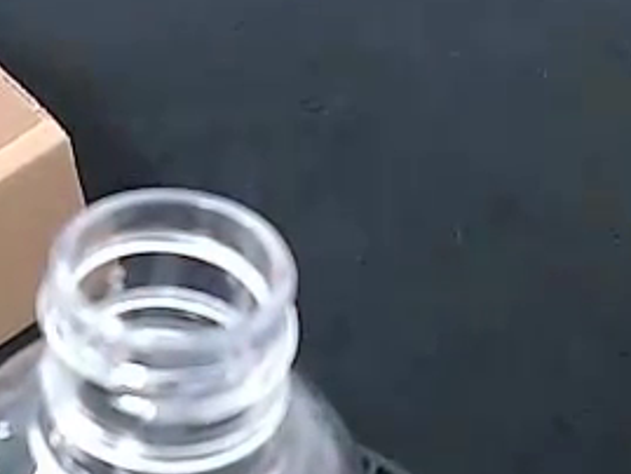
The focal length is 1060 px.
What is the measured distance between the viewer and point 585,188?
0.874 ft

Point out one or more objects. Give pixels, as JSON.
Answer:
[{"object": "upright open-necked bottle", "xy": [165, 447]}]

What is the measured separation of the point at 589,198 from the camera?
264 mm

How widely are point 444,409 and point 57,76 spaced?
0.141 meters

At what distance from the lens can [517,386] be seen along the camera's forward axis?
0.235m

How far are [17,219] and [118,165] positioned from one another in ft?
0.190

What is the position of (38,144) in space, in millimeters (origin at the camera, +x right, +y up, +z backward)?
(-56, 19, -211)

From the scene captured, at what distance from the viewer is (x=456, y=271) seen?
25.2 cm

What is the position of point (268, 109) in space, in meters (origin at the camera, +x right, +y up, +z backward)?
(-0.012, 0.034, -0.282)

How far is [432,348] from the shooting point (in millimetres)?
240

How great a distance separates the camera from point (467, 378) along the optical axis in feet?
0.774

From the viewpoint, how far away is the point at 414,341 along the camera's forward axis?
0.241 meters

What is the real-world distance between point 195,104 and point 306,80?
3.0 centimetres

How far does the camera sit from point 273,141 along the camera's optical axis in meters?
0.276
